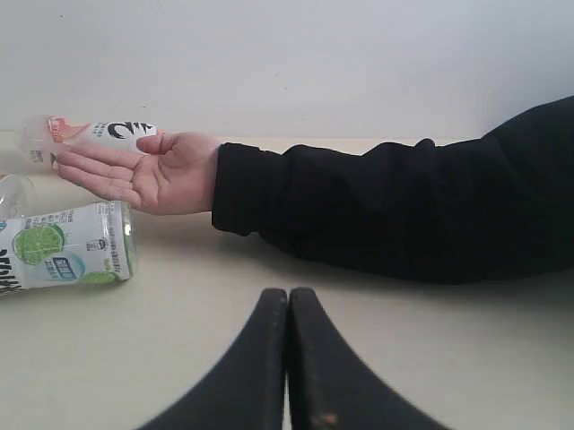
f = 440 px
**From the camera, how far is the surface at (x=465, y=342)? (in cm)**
35.7 cm.

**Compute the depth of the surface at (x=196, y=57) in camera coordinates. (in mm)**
623 mm.

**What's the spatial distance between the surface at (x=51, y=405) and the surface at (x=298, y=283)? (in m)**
0.208 m.

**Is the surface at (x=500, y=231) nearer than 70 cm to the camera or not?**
Yes.

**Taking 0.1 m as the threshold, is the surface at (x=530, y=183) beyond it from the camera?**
Yes.

